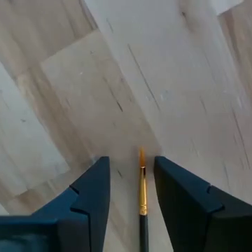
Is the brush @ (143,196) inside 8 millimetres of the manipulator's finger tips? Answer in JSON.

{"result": false}

